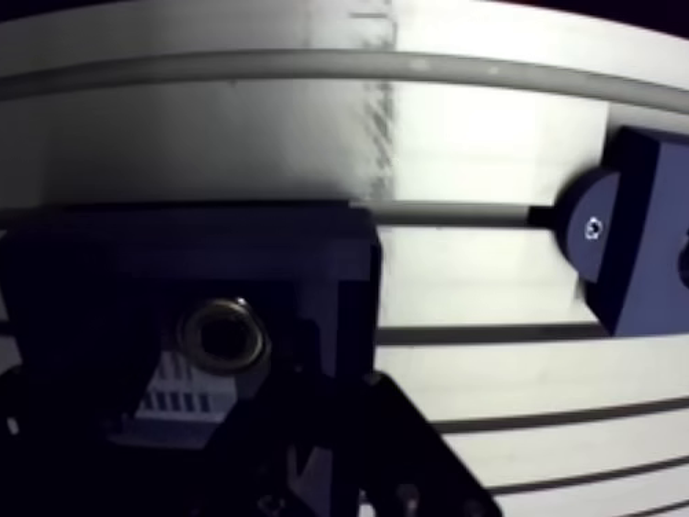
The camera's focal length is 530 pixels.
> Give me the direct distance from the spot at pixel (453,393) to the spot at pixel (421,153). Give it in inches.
4.1
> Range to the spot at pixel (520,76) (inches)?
6.6
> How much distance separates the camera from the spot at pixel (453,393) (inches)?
8.5
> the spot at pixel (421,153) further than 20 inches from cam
no
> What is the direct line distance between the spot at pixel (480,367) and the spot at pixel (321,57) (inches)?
5.4
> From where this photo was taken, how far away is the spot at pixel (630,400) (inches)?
8.9
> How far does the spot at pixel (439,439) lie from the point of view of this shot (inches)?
4.1
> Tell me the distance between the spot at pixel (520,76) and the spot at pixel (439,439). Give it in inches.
4.9
